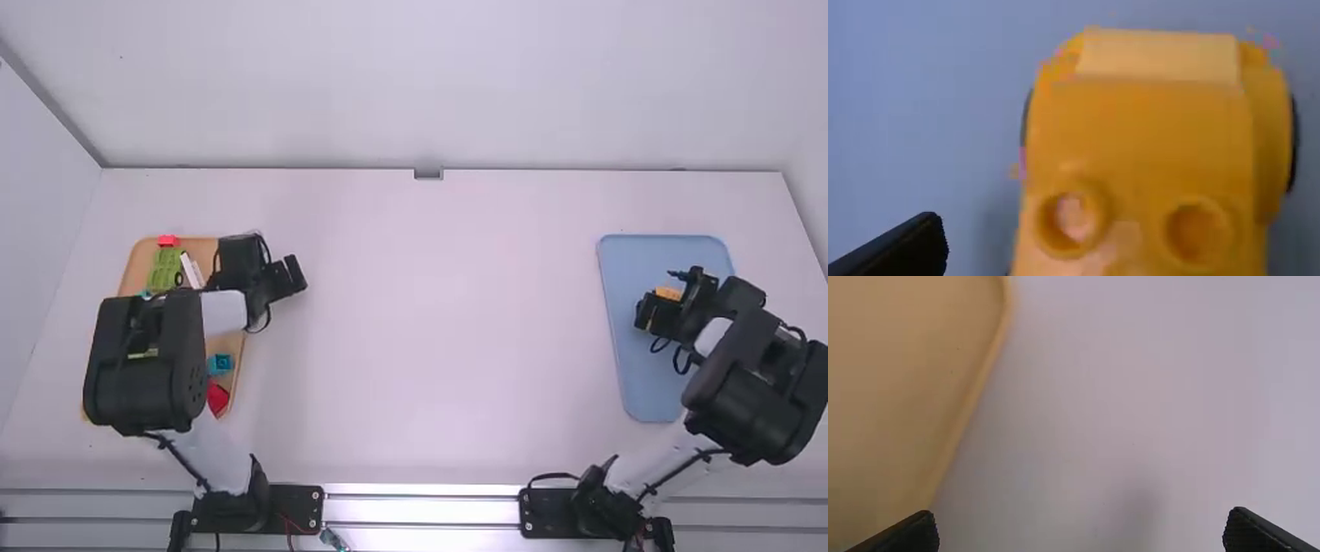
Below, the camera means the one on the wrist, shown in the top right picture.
**Question:** how much do i slide the jaws over and up or down so they're lined up on the taxi at (1148,174)
**Answer:** right 2 mm, up 29 mm

**Question:** Give me the depth of the taxi at (1148,174).
**Answer:** approximately 69 mm

